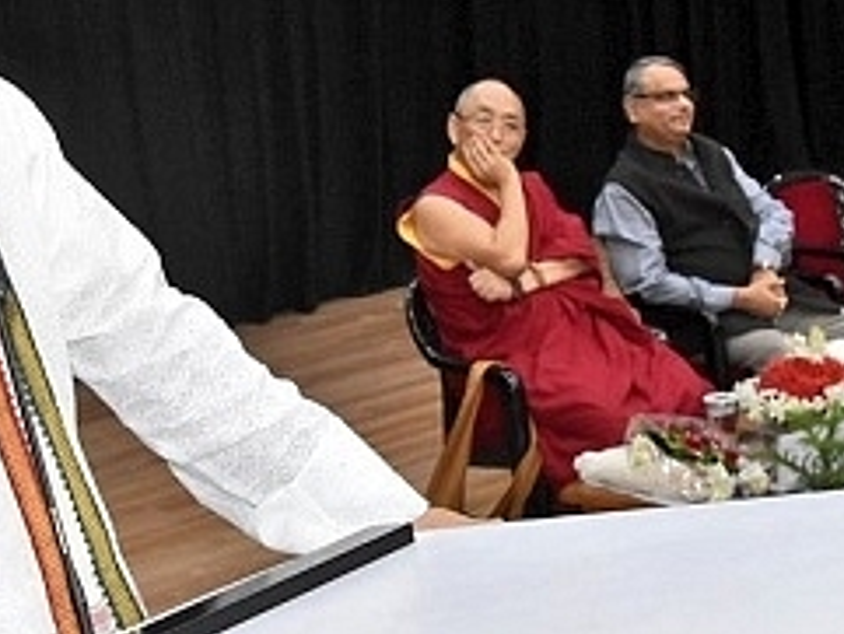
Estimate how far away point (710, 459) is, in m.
3.848
